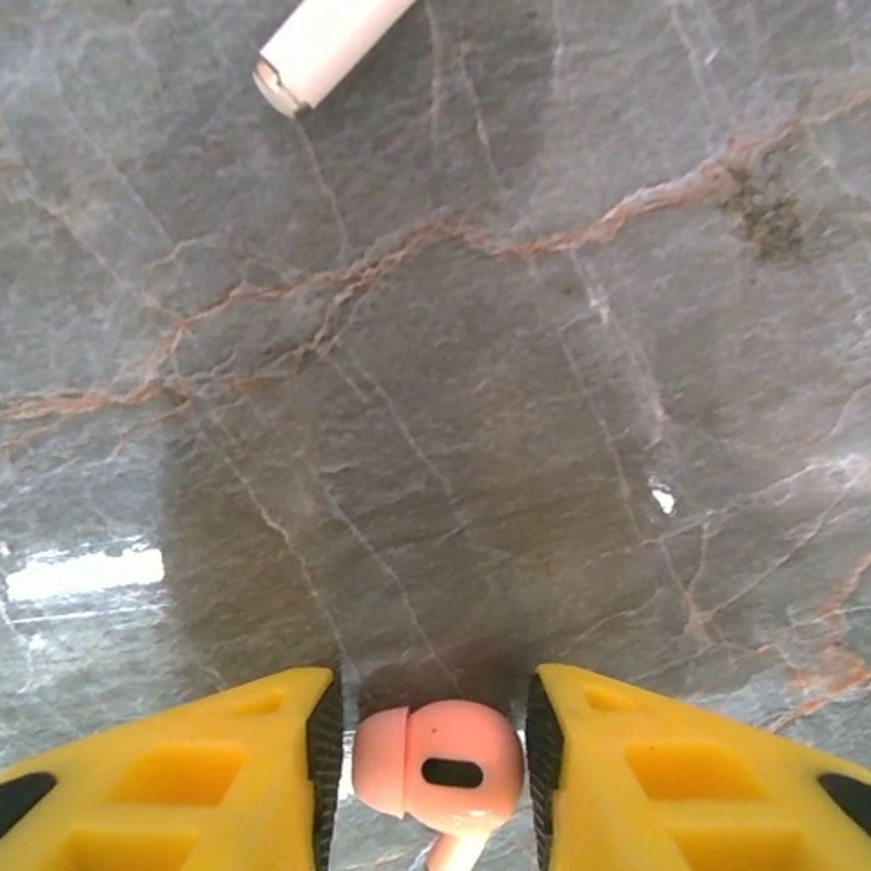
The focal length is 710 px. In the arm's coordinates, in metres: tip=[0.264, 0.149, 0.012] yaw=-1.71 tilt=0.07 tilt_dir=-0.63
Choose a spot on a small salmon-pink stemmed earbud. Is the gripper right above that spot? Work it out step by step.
Small salmon-pink stemmed earbud: at (440, 763)
Where the gripper would land: (436, 696)
Gap right in the image ≈ 0.000 m
Gap up in the image ≈ -0.001 m
Image right, in the arm's axes = (cos(yaw), sin(yaw)) = (cos(-1.71), sin(-1.71)) = (-0.139, -0.990)
Image up, in the arm's axes = (-sin(yaw), cos(yaw)) = (0.990, -0.139)
Move = gap right × image right + gap up × image up = 0.000 × (-0.139, -0.990) + (-0.001) × (0.990, -0.139) = (-0.001, 0.000) m
New position = tip + move = (0.264, 0.149) + (-0.001, 0.000) = (0.263, 0.149) m
Length of the move = √((-0.001)² + 0.000²) = 0.001 m
Lined up (within 0.02 m)? 0.001 < 0.02, so yes
